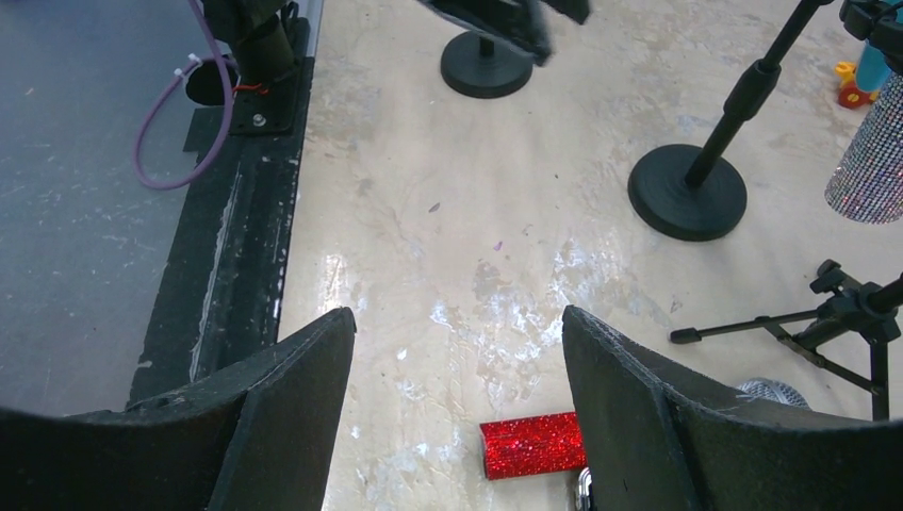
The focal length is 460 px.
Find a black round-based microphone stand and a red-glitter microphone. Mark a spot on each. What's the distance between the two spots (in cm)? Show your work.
Black round-based microphone stand: pixel (487, 71), depth ≈ 52.8 cm
Red-glitter microphone: pixel (531, 446), depth ≈ 31.7 cm
Offset in the image plane ≈ 34.5 cm
Depth offset = 52.8 - 31.7 = 21.1 cm
Straight-line distance = √(offset in the image plane² + depth offset²) = √(34.5² + 21.1²) = 40.4 cm
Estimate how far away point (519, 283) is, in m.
0.414
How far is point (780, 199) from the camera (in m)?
0.449
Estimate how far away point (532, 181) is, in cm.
46.9
